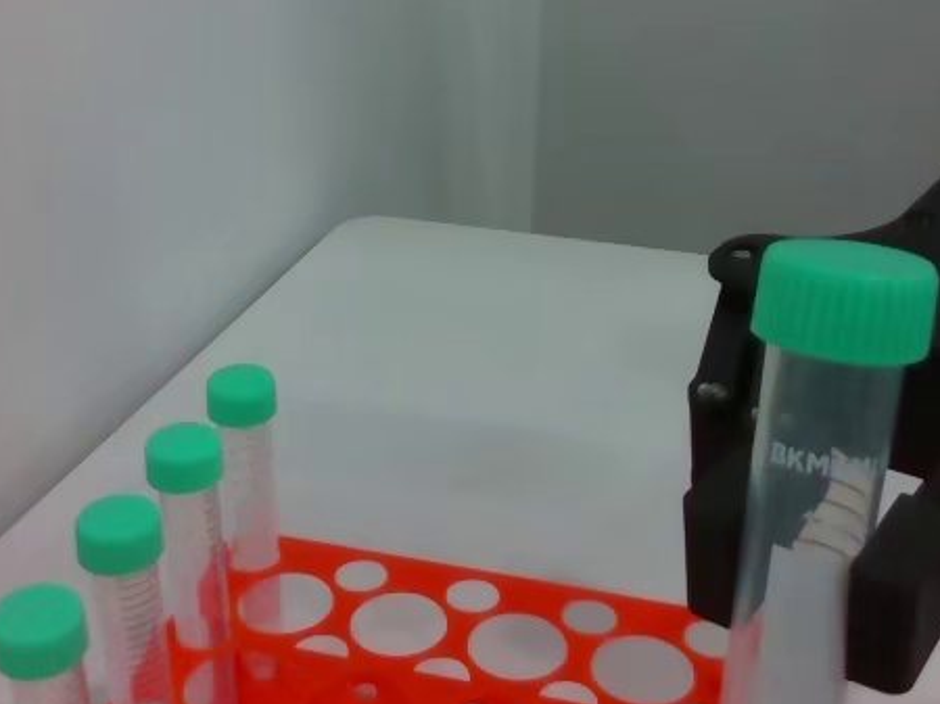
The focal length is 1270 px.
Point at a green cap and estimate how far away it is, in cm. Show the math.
Pixel: (36, 627)
Endpoints: (38, 585), (38, 679)
Span in the image = 679 - 585 = 94 px
Actual span ≈ 2.1 cm
Distance from the camera = focal length * actual span / span in the image = 1270 * 2.1 / 94 = 28.4 cm
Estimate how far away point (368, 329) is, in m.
0.642
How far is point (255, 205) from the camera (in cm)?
66.6
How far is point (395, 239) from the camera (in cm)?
74.2
